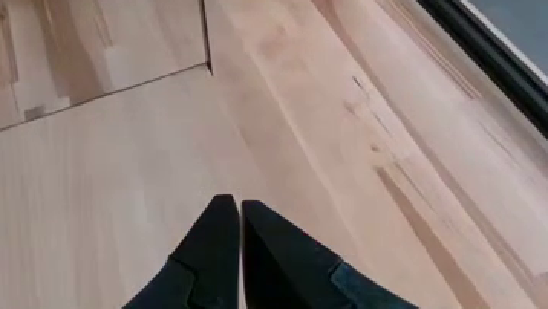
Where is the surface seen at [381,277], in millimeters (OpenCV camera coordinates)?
(74, 87, 369)

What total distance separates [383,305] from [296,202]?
1.097 ft

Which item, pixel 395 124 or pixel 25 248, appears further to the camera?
pixel 395 124

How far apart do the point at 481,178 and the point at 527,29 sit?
59.62 inches

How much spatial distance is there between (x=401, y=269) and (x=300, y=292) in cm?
32.4

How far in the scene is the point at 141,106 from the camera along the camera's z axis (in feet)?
1.290

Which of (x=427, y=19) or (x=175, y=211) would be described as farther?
(x=427, y=19)

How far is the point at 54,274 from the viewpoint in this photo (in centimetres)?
31.6

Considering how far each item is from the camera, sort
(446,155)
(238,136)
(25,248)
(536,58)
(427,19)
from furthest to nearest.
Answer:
(536,58), (427,19), (446,155), (238,136), (25,248)

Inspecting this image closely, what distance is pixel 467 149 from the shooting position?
0.429m

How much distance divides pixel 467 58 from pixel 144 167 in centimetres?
31.4

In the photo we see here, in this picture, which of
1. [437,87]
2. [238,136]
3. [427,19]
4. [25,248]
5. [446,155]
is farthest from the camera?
[427,19]

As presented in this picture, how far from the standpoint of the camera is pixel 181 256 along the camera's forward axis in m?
0.075

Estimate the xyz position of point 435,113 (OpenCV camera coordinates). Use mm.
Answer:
(136, -35, 447)

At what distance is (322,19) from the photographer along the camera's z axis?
1.675 feet

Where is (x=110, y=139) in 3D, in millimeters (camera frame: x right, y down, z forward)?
(-127, -11, 374)

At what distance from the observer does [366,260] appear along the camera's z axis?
1.233 ft

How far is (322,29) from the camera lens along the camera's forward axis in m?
0.502

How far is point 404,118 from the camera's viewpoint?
0.445 meters

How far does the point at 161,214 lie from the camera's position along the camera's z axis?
0.342 metres

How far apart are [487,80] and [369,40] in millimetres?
109

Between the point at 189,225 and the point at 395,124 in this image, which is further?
the point at 395,124

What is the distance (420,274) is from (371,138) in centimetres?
11.8
